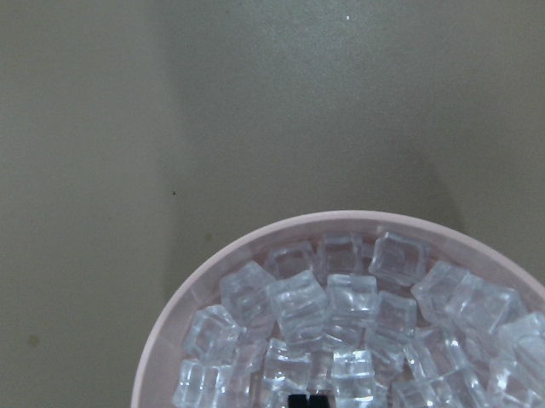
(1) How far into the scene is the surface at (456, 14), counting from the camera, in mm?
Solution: 245 millimetres
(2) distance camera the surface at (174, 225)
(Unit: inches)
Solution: 11.1 inches
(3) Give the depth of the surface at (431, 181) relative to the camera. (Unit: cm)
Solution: 24.9 centimetres
